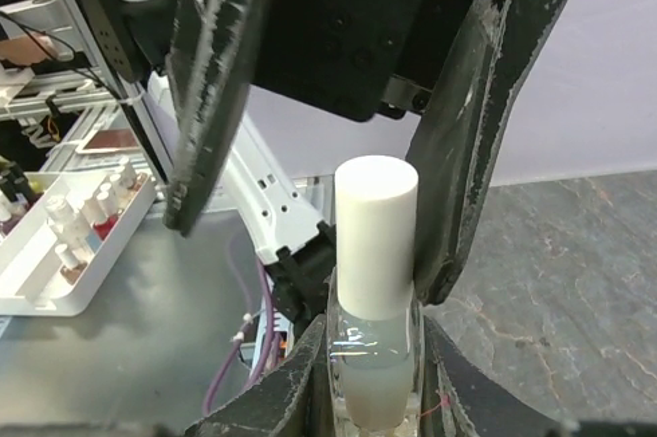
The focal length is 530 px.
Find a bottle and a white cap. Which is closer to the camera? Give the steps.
Bottle: at (71, 270), depth ~ 67.5 cm
White cap: at (376, 185), depth ~ 9.2 cm
Depths: 9.2 < 67.5
Closer to the camera: white cap
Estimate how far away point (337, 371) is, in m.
0.112
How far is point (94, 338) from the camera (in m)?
0.637
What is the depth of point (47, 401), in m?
0.578
